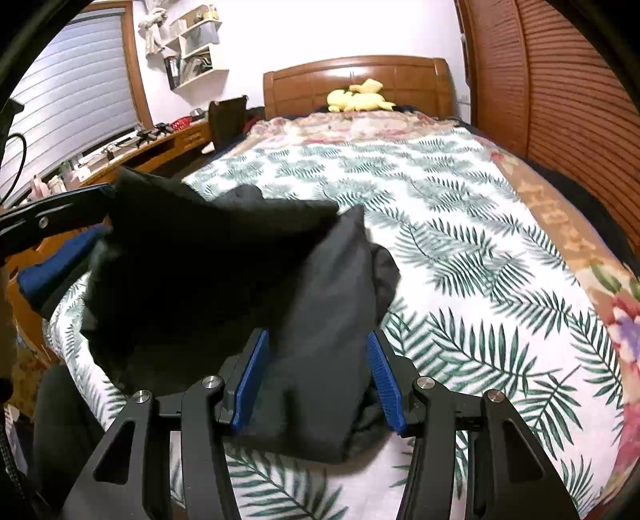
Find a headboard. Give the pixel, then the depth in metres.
[307, 85], 1.51 m

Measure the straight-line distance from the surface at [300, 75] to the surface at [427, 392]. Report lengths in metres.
Approx. 2.09 m

